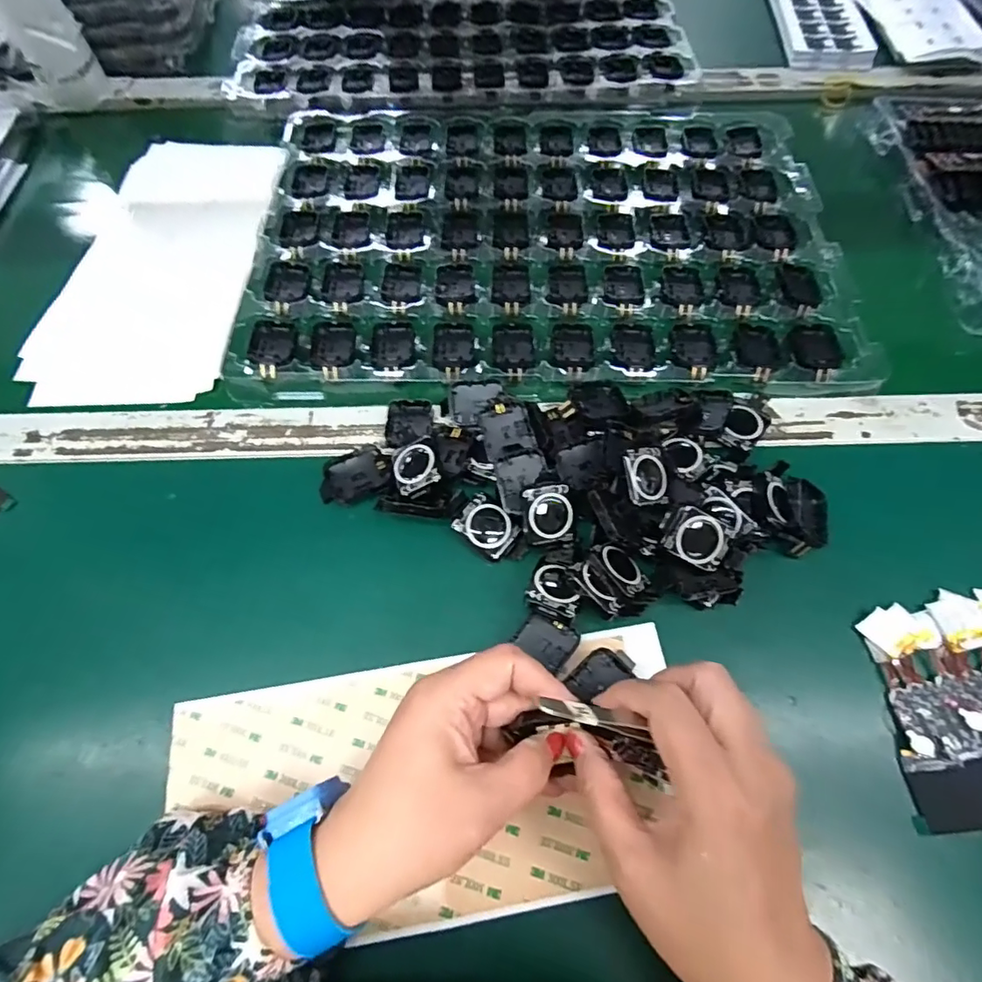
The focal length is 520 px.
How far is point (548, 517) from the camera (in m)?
0.319
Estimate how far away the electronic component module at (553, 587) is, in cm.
30.5
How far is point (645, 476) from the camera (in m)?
0.320
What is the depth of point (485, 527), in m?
0.333
